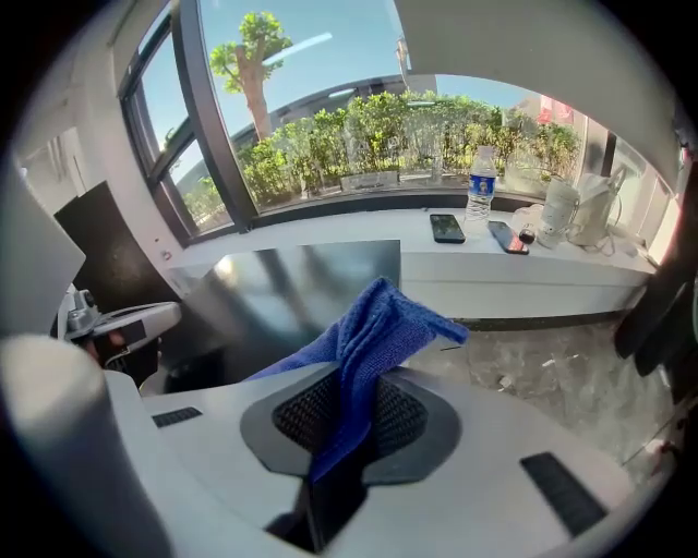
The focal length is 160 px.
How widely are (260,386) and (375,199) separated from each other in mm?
660

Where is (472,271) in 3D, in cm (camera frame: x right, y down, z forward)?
(31.2, -2.7, 38.1)

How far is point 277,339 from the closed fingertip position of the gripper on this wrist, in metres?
0.090

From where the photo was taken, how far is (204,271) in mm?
699

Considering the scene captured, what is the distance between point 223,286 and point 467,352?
781mm

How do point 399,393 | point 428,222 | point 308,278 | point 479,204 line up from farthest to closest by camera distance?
point 428,222, point 479,204, point 308,278, point 399,393

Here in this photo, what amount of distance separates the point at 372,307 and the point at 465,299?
0.491 meters

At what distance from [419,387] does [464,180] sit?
29.75 inches

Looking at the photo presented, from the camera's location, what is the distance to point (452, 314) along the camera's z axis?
518mm

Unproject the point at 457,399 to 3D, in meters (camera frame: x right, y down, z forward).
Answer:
(0.043, 0.049, 0.054)

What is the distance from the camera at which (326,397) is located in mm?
79

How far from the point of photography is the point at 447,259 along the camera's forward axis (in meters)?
0.377

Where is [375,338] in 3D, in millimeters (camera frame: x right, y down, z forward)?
(12, 32, 90)

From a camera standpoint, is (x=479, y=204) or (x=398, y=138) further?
(x=398, y=138)

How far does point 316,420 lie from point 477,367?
677mm

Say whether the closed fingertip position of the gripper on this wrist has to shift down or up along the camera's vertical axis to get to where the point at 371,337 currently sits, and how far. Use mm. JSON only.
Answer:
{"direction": "up", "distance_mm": 22}

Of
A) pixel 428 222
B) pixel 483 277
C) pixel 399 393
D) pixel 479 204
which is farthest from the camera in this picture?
pixel 428 222

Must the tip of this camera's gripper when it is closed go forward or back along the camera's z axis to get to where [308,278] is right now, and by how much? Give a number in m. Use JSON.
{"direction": "forward", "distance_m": 0.117}

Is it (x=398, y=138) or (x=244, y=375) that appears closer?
(x=244, y=375)

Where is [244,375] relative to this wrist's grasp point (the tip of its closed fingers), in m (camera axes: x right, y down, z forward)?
(-0.101, 0.039, 0.027)

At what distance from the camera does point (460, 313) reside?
0.506 metres

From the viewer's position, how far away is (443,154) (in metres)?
0.483

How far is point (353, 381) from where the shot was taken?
87 millimetres

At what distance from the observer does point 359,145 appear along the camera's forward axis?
531 millimetres

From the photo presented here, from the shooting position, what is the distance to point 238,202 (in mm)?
692

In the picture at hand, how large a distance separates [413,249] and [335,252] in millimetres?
228

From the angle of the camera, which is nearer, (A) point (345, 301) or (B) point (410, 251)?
(A) point (345, 301)
